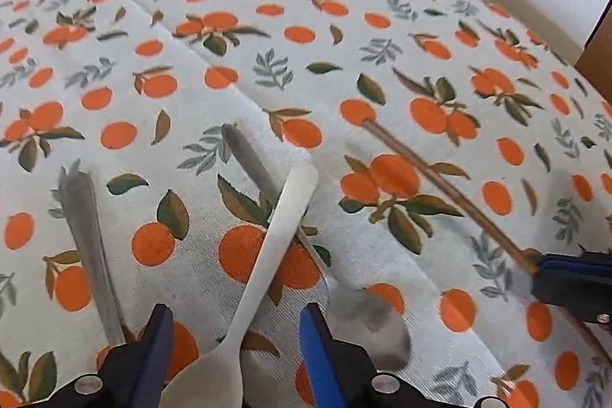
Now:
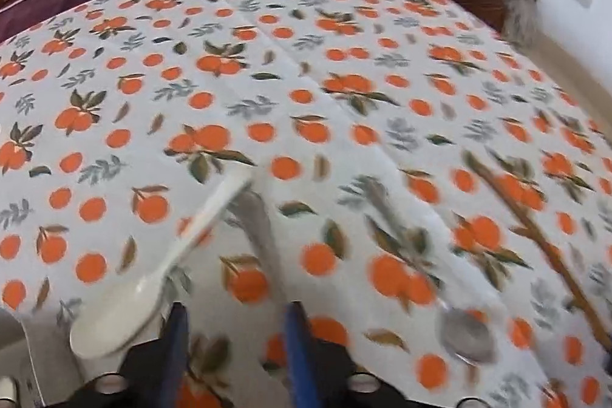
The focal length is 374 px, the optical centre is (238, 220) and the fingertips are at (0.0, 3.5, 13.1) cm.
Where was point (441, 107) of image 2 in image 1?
[329, 31]
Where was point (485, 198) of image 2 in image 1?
[391, 131]
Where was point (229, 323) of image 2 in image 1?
[53, 336]
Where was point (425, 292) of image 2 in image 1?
[304, 270]
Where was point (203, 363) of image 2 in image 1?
[30, 387]
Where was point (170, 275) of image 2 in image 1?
out of view
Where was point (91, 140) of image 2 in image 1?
out of view
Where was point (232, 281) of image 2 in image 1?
[55, 284]
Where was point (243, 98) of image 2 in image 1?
[84, 64]
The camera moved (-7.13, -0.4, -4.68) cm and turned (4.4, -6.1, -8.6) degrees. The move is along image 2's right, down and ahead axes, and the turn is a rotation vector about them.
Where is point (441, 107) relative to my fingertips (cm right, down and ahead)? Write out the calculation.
Match in image 1: (329, 31)
Lens distortion: too large to triangulate
Estimated depth: about 28.0 cm
Right of the camera: about 17.7 cm
Down from the camera: about -9.8 cm
Offset = (right, down, depth) - fingertips = (17.7, -9.8, 28.0) - (0.0, 3.5, 13.1) = (17.7, -13.3, 14.9) cm
Is that point where the fingertips would close? no
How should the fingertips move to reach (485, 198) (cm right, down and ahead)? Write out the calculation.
Match in image 1: (391, 131)
Lens distortion: too large to triangulate
Estimated depth: about 23.0 cm
Right of the camera: about 18.1 cm
Down from the camera: about -1.6 cm
Offset = (right, down, depth) - fingertips = (18.1, -1.6, 23.0) - (0.0, 3.5, 13.1) = (18.1, -5.1, 9.9) cm
Is that point where the fingertips would close? no
